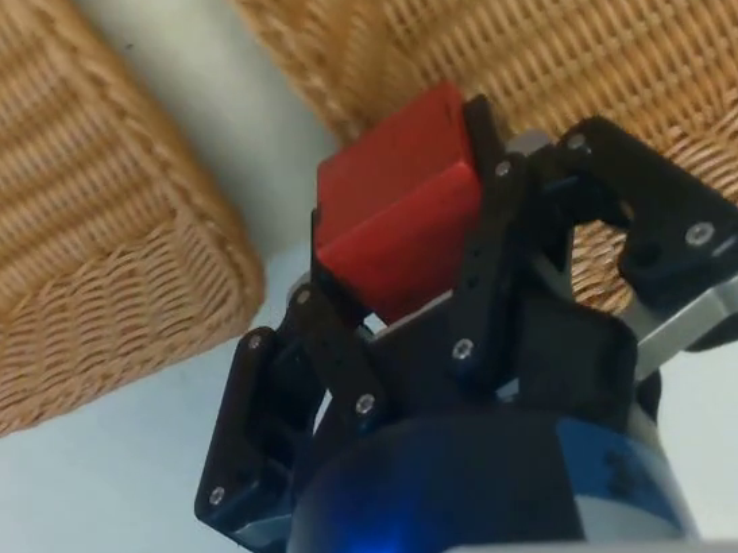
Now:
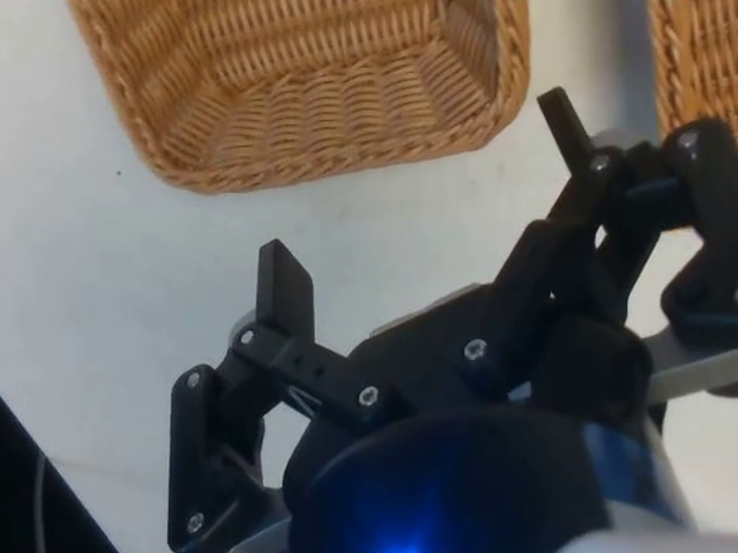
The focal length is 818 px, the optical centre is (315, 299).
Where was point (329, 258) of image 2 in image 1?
[194, 418]
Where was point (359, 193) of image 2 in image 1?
hidden
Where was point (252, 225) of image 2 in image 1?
[100, 411]
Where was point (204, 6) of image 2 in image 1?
out of view
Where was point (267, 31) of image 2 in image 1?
[5, 252]
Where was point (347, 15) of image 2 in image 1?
[76, 216]
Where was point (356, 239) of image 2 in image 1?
[211, 395]
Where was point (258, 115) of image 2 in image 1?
[30, 334]
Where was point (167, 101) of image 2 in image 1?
out of view
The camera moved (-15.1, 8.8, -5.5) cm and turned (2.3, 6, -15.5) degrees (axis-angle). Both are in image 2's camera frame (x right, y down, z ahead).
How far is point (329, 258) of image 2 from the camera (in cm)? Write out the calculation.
Same point in image 1: (194, 418)
Lens distortion: small
Without the rotation = (194, 418) rotated by (-2.3, -6, 15.5) degrees = (72, 405)
Parallax in x = 72 − 329 = -257 px
Pixels from centre = 72 − 315 = -243 px
Depth = (focal length × move right − pixels from centre × move ahead) / parallax = (818 × (-15.1) − (-243) × (-5.5)) / (-257) = (-12351.8 − 1336.5) / (-257) = -13688.3 / (-257) = 53.3 cm
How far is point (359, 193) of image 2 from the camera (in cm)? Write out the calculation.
Same point in image 1: hidden, so can't triangulate
Depth ≈ 49.7 cm
